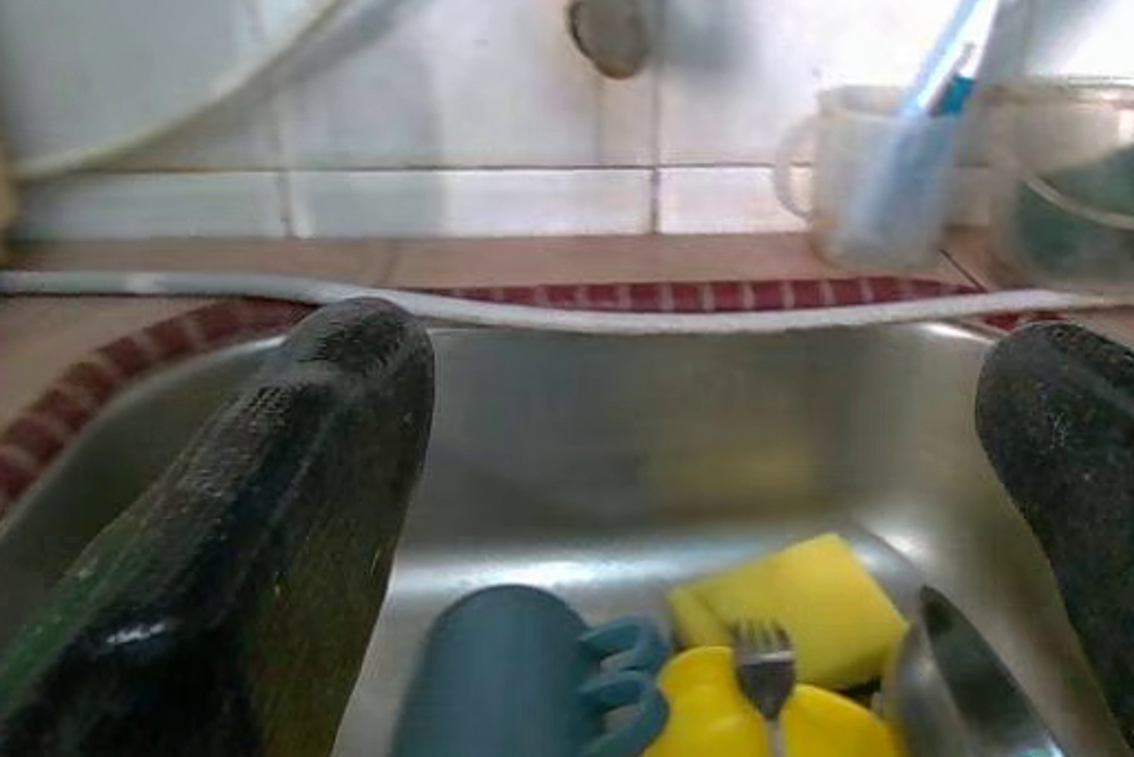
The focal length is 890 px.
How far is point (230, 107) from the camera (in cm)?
43.0
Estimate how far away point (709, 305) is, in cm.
41.1
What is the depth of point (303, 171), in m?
0.448
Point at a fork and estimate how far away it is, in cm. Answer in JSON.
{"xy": [764, 658], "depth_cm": 33.9}
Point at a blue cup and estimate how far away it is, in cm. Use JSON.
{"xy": [504, 736], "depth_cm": 29.7}
